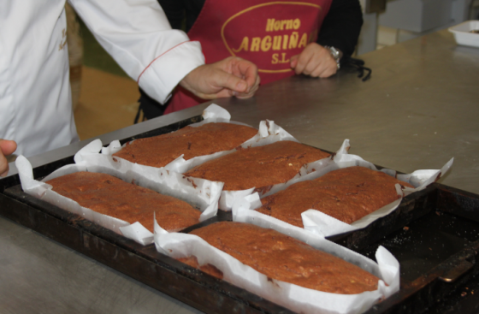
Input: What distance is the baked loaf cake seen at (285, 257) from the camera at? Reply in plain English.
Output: Depth: 79.9 centimeters.
